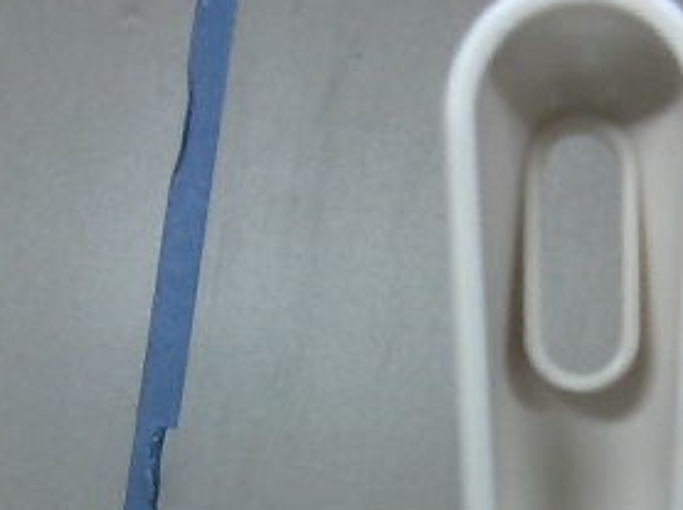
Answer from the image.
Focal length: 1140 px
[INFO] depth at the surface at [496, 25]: 13.9cm
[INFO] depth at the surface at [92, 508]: 26.6cm
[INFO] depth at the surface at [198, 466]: 26.2cm
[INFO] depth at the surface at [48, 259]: 28.6cm
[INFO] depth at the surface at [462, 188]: 14.0cm
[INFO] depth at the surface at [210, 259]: 27.4cm
